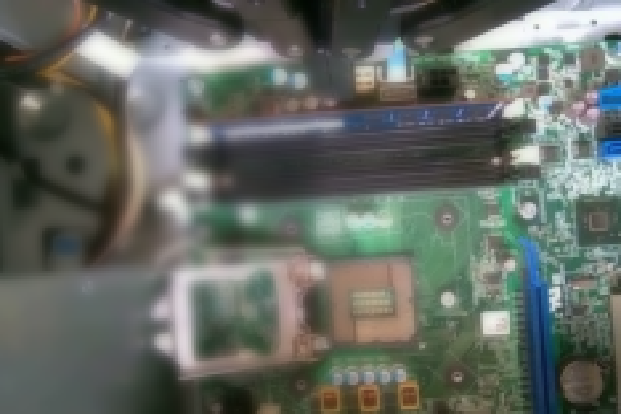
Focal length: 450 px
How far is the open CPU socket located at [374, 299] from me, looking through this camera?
22 cm.
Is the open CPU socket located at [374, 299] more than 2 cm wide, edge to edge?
Yes.
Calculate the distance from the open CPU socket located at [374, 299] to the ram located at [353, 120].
8 cm.
